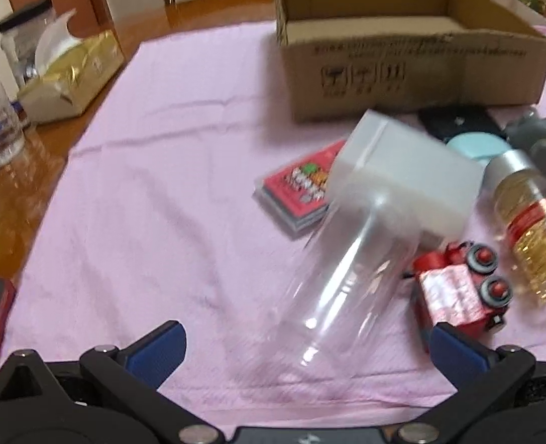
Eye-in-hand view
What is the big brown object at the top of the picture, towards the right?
An open cardboard box
Estimate the distance from the camera to the spot at column 114, row 101. No need to be exact. Reply in plain English.
About 40 cm.
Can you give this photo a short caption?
Robot gripper over a cluttered pink tablecloth
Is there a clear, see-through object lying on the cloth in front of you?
Yes, there is
The point @ column 459, row 296 or the pink card pack @ column 298, row 195: which one is nearer the camera? Reply in plain English.
It's the point @ column 459, row 296.
Depth of the box @ column 414, row 65 from the viewer? No need to be exact. Reply in plain English.
It's about 27 cm away.
